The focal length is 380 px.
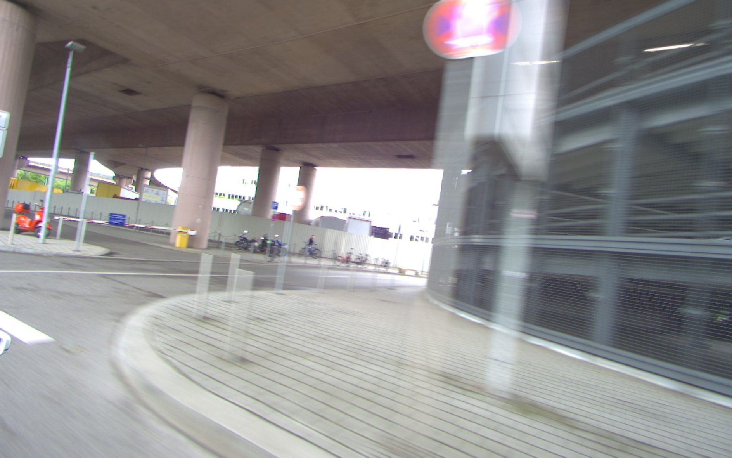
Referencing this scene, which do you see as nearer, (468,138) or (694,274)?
(468,138)

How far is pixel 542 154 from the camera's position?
3919mm

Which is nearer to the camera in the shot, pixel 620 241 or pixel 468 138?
pixel 468 138

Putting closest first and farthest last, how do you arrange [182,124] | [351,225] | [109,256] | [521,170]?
[521,170] < [109,256] < [351,225] < [182,124]

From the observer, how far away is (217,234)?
33.5 metres

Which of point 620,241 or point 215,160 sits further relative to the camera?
point 215,160

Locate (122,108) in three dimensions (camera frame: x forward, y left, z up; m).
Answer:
(30.25, 19.00, 8.98)

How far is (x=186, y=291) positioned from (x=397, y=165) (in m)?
25.6

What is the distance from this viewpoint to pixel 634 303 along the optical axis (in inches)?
637

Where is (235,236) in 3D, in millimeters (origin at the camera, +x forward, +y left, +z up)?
(28892, 9801, -553)

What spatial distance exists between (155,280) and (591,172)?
38.1 ft

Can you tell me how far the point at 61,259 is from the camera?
37.3 feet

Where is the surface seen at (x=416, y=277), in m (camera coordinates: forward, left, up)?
(32.36, -4.26, -3.98)

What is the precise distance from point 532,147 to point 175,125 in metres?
47.1

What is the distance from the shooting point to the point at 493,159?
3.27 metres

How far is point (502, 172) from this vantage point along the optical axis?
3.62 metres

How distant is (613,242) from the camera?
6576mm

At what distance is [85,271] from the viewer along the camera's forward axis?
9700 mm

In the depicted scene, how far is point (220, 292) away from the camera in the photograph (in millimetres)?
9470

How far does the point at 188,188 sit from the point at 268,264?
6367 millimetres

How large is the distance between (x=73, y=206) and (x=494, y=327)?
51539mm

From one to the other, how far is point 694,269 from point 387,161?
88.5 feet

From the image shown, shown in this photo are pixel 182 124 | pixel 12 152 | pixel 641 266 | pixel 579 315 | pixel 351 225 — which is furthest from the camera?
pixel 182 124
